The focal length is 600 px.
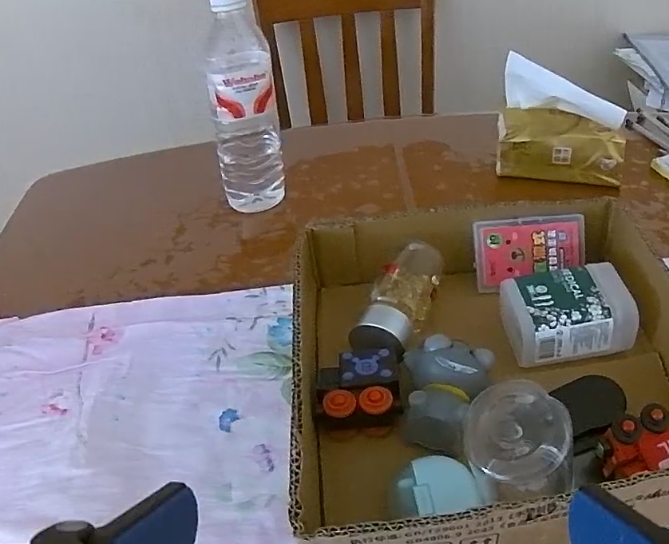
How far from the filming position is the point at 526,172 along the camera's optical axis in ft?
1.907

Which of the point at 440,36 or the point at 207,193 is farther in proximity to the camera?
the point at 440,36

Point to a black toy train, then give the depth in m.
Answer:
(363,392), 0.341 m

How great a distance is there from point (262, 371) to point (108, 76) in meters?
1.118

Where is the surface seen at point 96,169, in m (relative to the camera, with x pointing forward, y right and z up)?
(0.717, -0.305, 0.137)

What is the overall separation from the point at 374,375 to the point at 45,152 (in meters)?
1.345

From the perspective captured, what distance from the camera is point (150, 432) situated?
0.391 metres

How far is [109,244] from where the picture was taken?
582 mm

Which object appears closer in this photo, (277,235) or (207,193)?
(277,235)

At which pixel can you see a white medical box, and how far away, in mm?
(567, 312), 360 mm

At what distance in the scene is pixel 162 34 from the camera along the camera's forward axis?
1.232m

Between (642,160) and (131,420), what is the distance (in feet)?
1.920

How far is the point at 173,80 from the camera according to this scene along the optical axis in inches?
51.33

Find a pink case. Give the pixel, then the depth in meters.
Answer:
[531, 244], 0.431 meters

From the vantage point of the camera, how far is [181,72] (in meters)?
1.296

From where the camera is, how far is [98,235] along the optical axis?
0.597 m

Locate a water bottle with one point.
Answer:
(243, 101)

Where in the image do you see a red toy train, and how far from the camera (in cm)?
(655, 448), 28.1 cm

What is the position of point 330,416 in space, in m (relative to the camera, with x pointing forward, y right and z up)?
(0.336, -0.003, -0.083)

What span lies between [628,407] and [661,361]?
49 millimetres

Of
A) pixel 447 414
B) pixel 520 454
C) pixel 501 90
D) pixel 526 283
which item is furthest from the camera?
pixel 501 90

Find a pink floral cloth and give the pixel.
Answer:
(88, 396)

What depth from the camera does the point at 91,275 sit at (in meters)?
0.545
